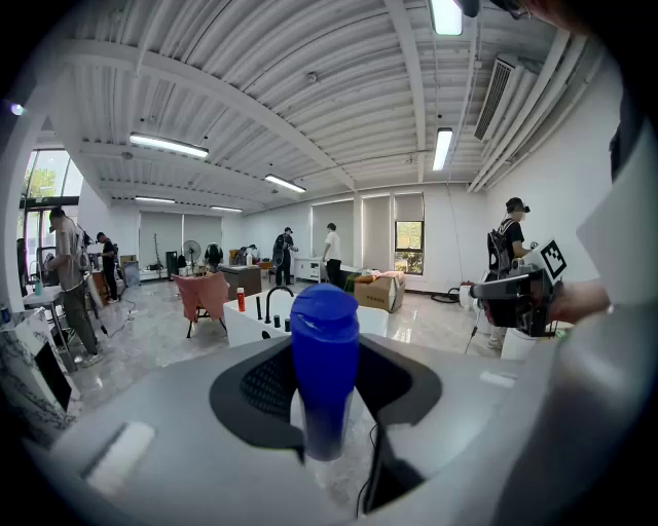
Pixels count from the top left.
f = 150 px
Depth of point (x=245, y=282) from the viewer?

~8.4 ft.

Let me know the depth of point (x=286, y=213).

~18.8 ft.

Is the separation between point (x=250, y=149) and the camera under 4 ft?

No.

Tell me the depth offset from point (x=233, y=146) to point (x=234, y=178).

~3.7 ft.

